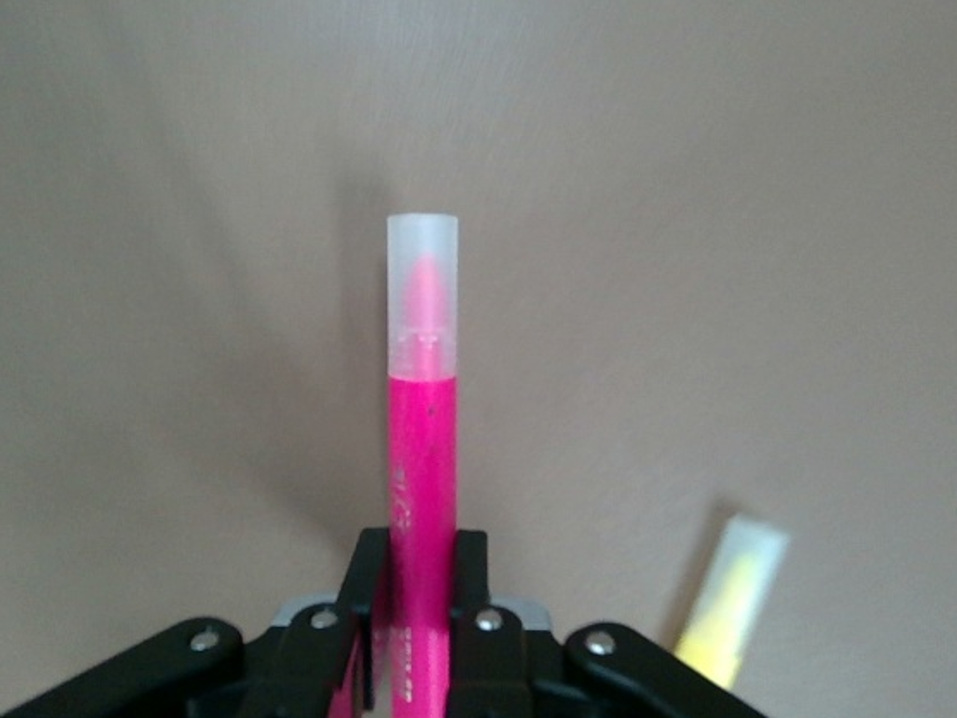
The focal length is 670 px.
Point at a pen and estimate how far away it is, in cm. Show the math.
Pixel: (417, 484)
Opposite edges: (389, 477), (456, 477)
Size in pixels = 456 − 389 = 67 px
Physical size ≈ 1.5 cm
Distance = focal length × physical size ÷ size in pixels = 670 × 1.5 ÷ 67 = 15.0 cm
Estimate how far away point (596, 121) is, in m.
0.173
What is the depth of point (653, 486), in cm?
18.2
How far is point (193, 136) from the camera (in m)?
0.162
